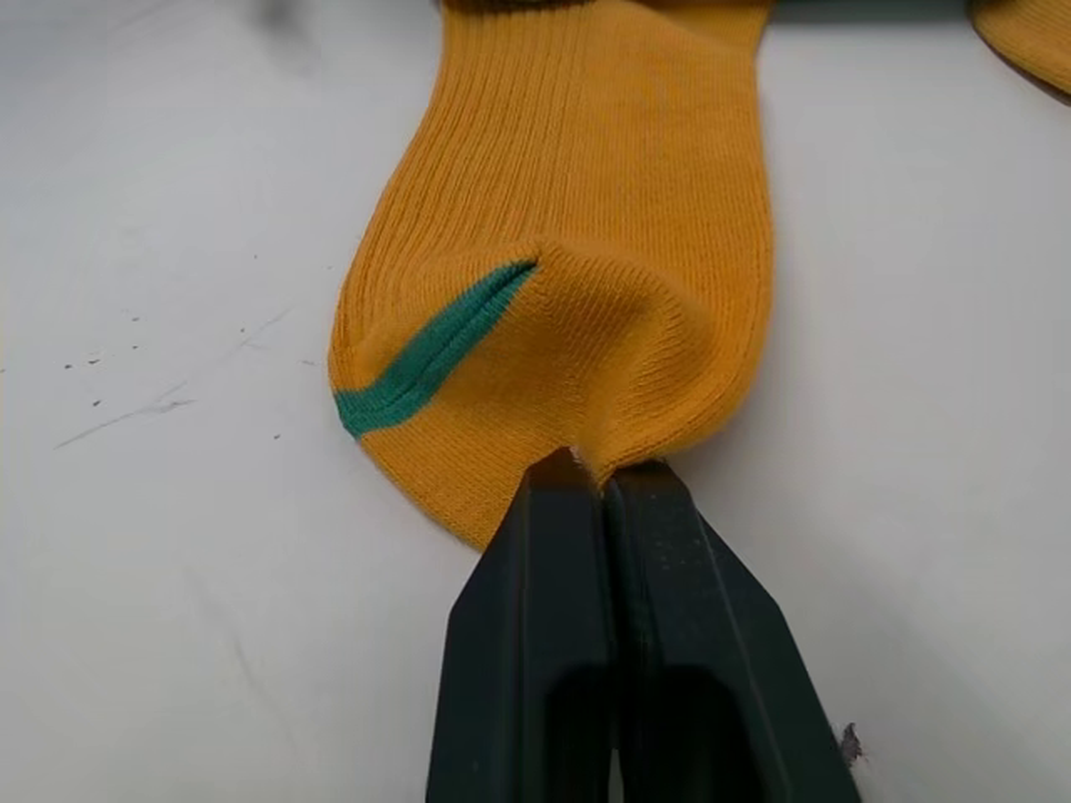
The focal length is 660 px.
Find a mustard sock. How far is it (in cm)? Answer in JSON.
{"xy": [556, 288], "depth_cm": 9.1}
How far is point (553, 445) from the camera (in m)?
0.098
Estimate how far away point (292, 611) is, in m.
0.091
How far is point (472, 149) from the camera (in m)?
0.141
